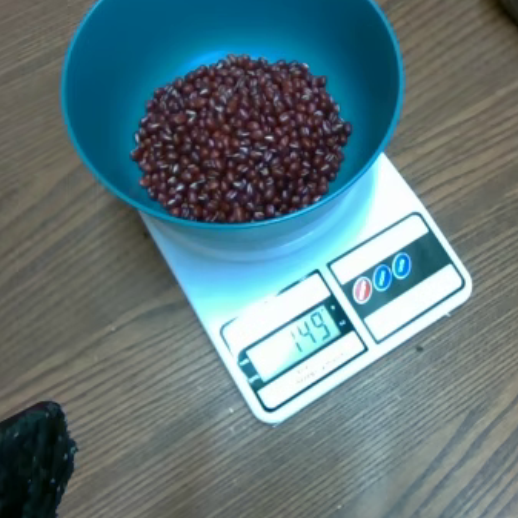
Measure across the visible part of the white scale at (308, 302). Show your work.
Actual span ≈ 15.1 cm
Edges: (203, 323), (416, 198)
Span in the image = √((416 − 203)² + (323 − 198)²) = 247 px
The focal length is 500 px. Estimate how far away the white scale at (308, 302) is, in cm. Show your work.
Distance from the camera = focal length × actual span ÷ span in the image = 500 × 15.1 ÷ 247 = 30.6 cm
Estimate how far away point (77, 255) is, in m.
0.32
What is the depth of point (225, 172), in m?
0.27
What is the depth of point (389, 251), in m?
0.30
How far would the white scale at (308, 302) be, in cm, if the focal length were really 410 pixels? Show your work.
Distance from the camera = focal length × actual span ÷ span in the image = 410 × 15.1 ÷ 247 = 25.1 cm
